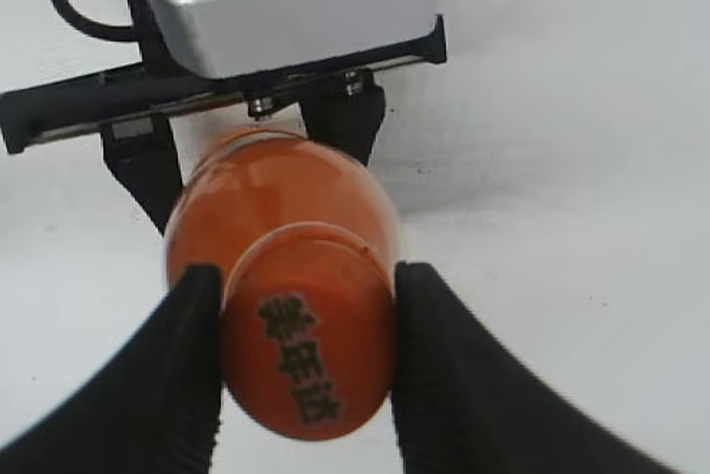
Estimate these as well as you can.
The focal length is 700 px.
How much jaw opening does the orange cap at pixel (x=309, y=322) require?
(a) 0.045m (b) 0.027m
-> (b)
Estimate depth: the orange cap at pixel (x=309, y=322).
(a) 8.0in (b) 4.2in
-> (b)
